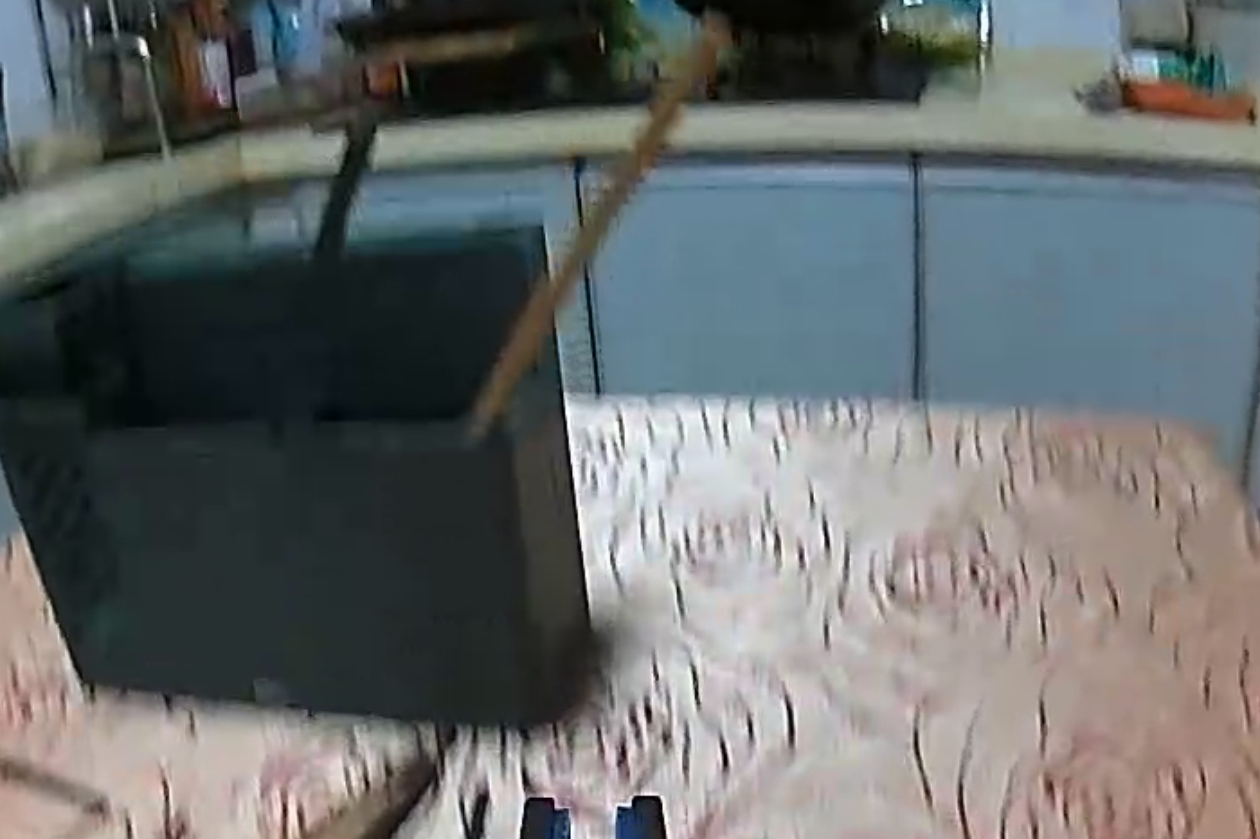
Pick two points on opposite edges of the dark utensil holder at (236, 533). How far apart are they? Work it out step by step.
True span ≈ 16.2 cm
Edge pixels: (267, 255), (289, 707)
Apparent span = sqrt((289 - 267)^2 + (707 - 255)^2) = 453 px
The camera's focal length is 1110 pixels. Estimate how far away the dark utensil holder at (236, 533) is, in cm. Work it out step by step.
Distance = focal length * true span / apparent span = 1110 * 16.2 / 453 = 39.7 cm
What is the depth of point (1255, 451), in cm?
103.9
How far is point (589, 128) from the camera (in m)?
1.130
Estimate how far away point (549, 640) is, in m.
0.383
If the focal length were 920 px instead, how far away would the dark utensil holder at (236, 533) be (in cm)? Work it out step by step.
Distance = focal length * true span / apparent span = 920 * 16.2 / 453 = 32.9 cm
